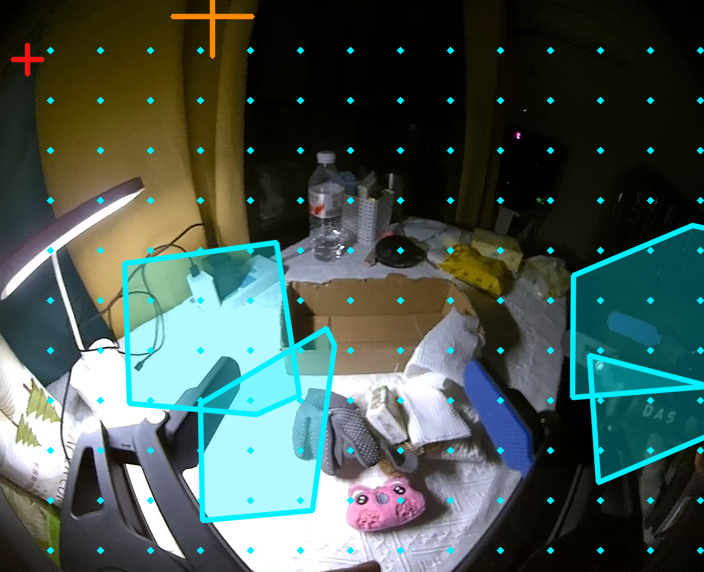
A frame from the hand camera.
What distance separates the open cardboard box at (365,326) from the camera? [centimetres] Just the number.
41.5
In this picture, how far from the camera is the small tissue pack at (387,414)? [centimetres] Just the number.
23.7
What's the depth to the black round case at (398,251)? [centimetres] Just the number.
53.2
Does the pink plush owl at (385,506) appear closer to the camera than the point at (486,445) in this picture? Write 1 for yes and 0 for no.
1
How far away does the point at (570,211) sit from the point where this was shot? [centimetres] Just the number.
147.5
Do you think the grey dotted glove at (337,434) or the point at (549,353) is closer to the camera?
grey dotted glove at (337,434)
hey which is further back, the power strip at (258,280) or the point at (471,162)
point at (471,162)
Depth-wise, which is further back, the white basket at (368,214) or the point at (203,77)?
white basket at (368,214)
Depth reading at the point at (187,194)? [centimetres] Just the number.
31.4
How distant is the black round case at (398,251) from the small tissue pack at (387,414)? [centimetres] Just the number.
35.7
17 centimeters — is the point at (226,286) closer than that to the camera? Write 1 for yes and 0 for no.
0
